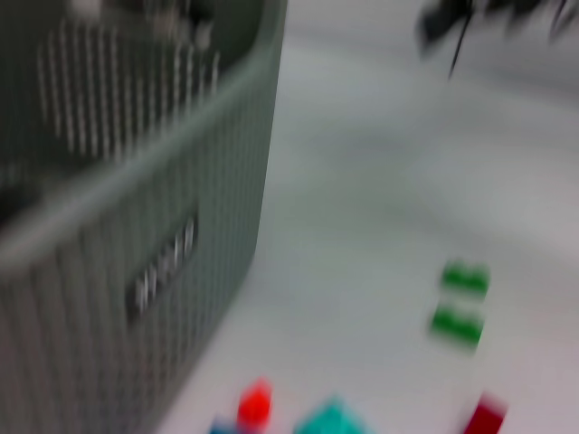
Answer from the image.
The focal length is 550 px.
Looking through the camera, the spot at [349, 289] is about 42.4 centimetres away.
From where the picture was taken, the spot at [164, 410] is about 28.7 centimetres away.
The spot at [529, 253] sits 49.8 centimetres from the camera.
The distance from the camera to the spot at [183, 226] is 24.0 centimetres.
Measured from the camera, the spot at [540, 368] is 37.8 centimetres away.
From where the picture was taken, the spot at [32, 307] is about 16.0 centimetres away.
